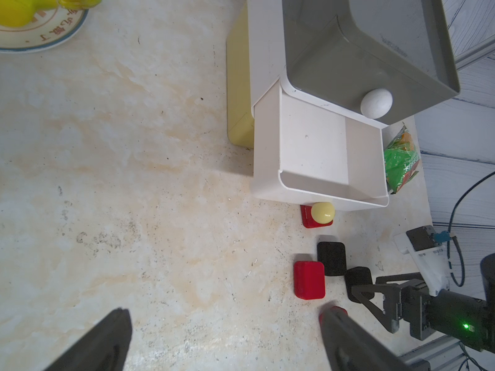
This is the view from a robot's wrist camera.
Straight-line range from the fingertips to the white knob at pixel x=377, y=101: 25 centimeters.
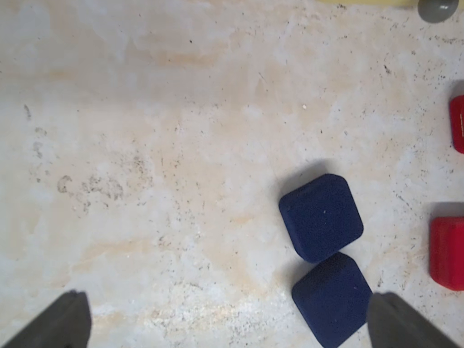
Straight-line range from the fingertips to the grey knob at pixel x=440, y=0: 27 centimeters.
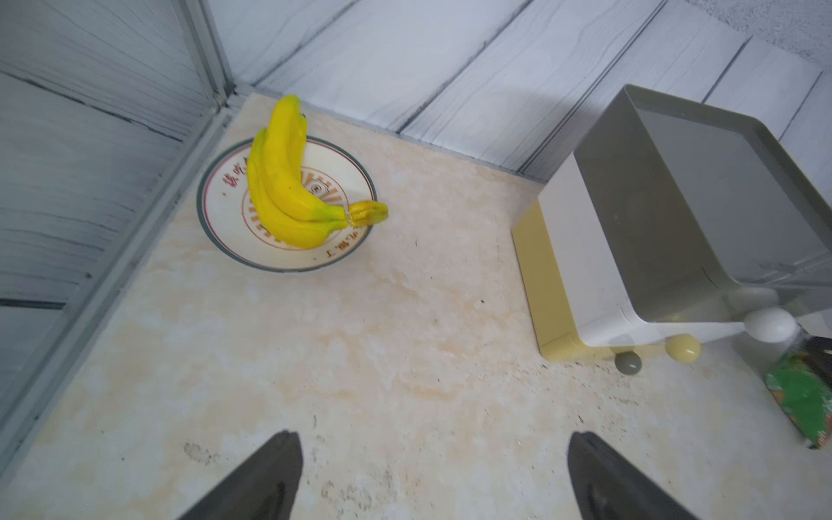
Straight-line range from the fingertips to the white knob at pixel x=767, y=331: 31 centimeters.
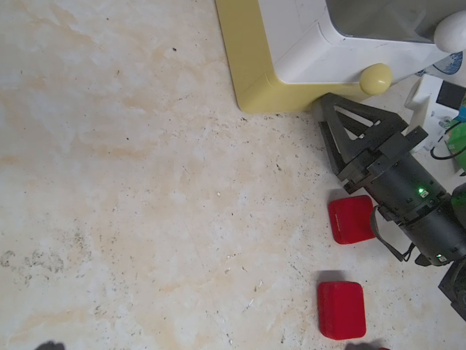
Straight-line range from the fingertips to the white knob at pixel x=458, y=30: 29 centimeters.
